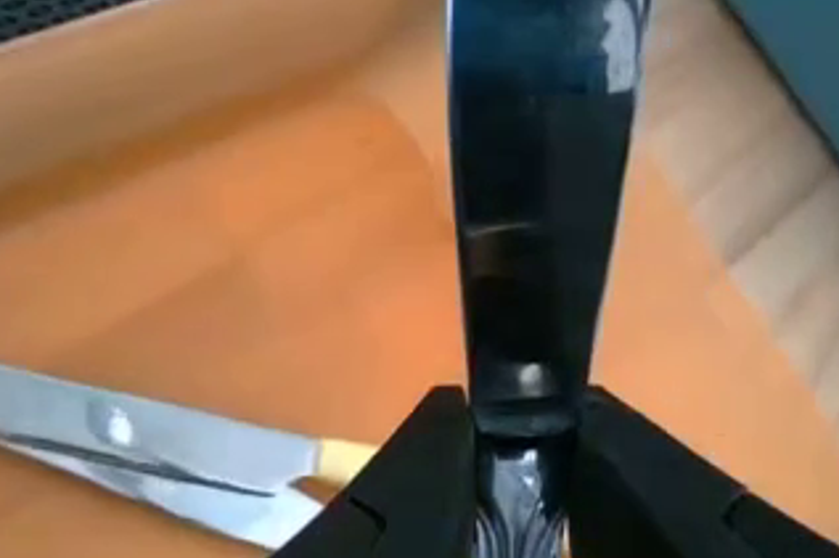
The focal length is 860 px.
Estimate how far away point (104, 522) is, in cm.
19.3
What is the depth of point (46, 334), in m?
0.20
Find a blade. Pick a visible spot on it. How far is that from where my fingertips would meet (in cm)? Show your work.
Where the fingertips would meet: pixel (520, 432), depth: about 11.0 cm
Blade: pixel (72, 419), depth: about 19.1 cm
Ahead = object depth - fingertip depth = 19.1 - 11.0 = 8.1 cm
Right of the fingertips: about -9.3 cm
Down from the fingertips: about 1.2 cm
Distance = sqrt(ahead^2 + right^2 + down^2) = sqrt(8.1^2 + (-9.3)^2 + 1.2^2) = 12.4 cm
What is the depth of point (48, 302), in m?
0.20
